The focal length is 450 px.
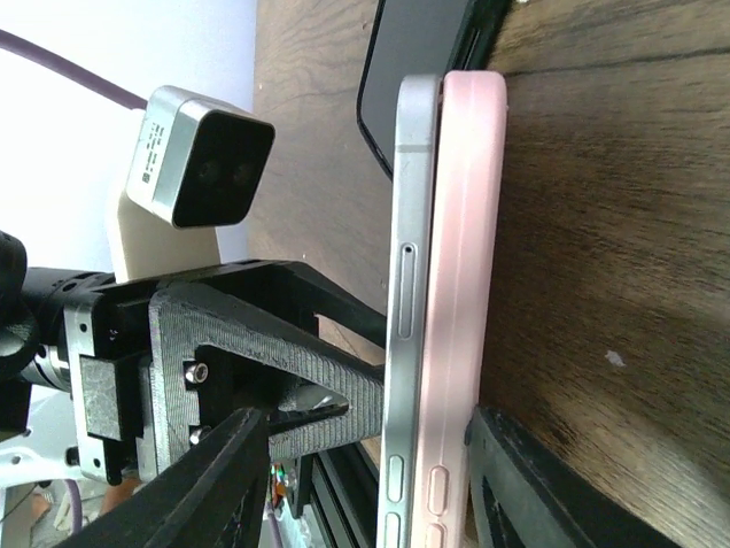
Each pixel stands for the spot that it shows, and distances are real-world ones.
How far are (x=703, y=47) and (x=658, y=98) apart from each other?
0.034ft

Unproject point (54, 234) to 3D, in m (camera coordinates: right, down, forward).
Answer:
(-0.399, -0.050, 0.566)

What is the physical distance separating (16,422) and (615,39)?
0.28m

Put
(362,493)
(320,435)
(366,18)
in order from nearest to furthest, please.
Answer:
(320,435), (366,18), (362,493)

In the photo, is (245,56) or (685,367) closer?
(685,367)

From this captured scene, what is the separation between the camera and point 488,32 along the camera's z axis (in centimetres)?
13.4

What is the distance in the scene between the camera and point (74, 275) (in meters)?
0.20

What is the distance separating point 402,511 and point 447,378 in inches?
1.31

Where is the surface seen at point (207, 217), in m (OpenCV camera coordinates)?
(-0.057, -0.020, 0.160)

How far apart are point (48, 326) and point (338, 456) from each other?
183mm

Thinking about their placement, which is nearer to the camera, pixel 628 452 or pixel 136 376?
pixel 628 452

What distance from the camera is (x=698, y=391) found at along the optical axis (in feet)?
0.28

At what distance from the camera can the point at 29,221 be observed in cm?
55.1

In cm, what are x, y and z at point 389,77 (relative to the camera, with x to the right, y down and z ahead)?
(1.1, -8.4, 19.1)

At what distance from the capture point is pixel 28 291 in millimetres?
190

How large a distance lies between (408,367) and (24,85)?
2.062 feet

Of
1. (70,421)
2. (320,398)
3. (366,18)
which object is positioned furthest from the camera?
(70,421)

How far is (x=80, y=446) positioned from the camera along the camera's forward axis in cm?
14.0

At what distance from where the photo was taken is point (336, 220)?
27.4 cm

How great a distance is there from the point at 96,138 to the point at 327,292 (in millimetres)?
519

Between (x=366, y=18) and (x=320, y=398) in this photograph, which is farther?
(x=366, y=18)

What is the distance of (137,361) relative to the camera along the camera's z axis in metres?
0.14

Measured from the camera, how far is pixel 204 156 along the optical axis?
14.7 cm
